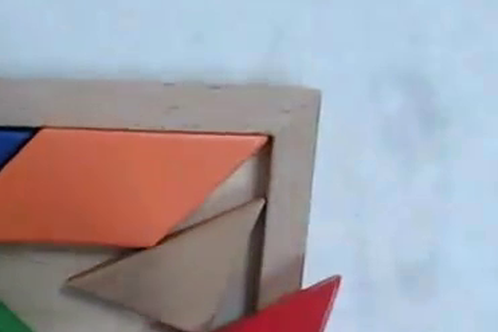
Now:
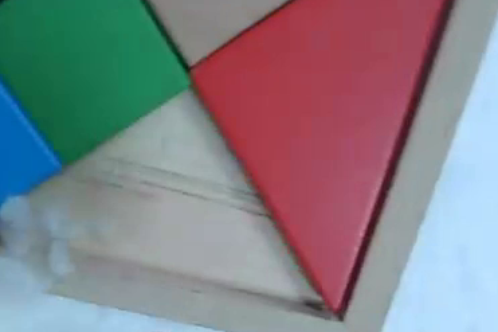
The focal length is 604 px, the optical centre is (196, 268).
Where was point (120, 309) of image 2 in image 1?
out of view
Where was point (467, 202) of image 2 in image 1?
out of view
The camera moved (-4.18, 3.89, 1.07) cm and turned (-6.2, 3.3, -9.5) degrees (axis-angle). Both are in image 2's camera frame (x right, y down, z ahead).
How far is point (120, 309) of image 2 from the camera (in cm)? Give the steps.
Same point in image 1: out of view, so can't triangulate
Depth ≈ 17.1 cm
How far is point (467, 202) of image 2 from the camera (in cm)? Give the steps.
Same point in image 1: out of view, so can't triangulate
Depth ≈ 15.8 cm
